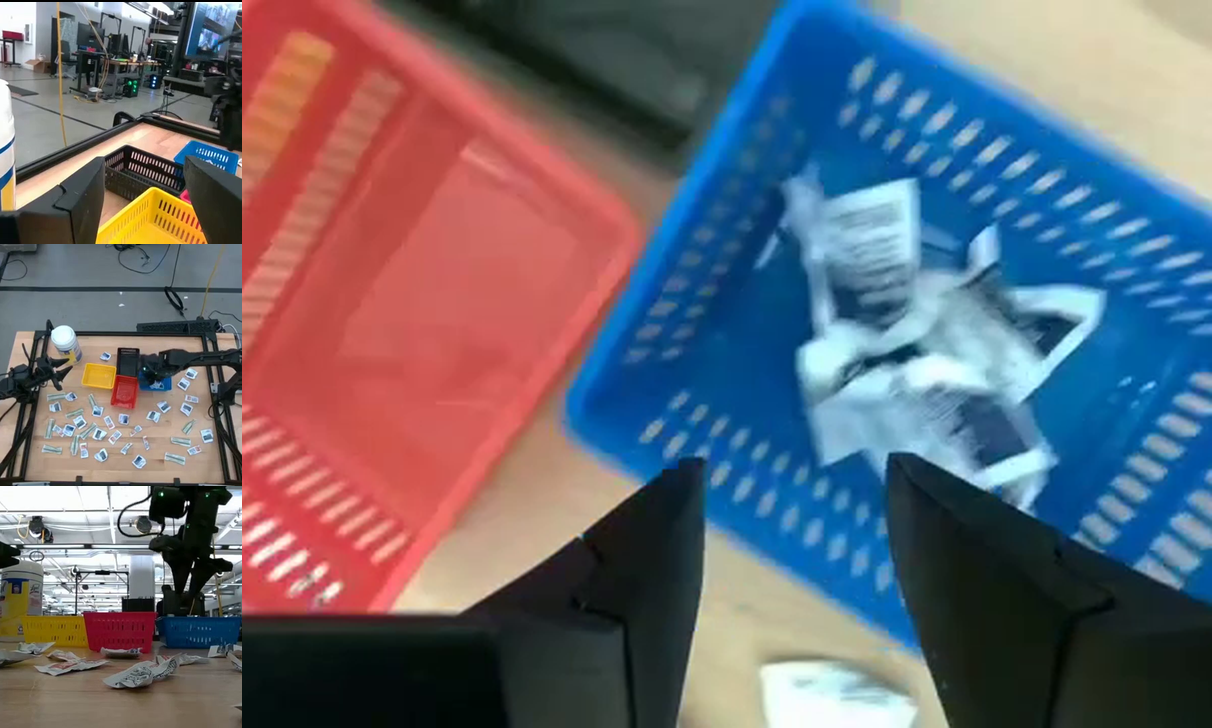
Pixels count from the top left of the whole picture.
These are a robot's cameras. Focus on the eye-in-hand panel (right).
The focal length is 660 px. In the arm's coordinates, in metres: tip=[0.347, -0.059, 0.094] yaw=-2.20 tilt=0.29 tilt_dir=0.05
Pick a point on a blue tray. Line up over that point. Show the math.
Blue tray: pixel (1175, 305)
Where the gripper would land: (818, 400)
Offset right in the image ≈ 0.092 m
Offset up in the image ≈ 0.027 m
Image right, in the arm's axes = (cos(yaw), sin(yaw)) = (cos(-2.20), sin(-2.20)) = (-0.589, -0.808)
Image up, in the arm's axes = (-sin(yaw), cos(yaw)) = (0.808, -0.589)
Move = offset right × image right + offset up × image up = 0.092 × (-0.589, -0.808) + 0.027 × (0.808, -0.589) = (-0.032, -0.090) m
New position = tip + move = (0.347, -0.059) + (-0.032, -0.090) = (0.315, -0.149) m
Distance to move = √((-0.032)² + (-0.090)²) = 0.096 m
Lined up already (within 0.02 m)? 0.096 ≥ 0.02, so no
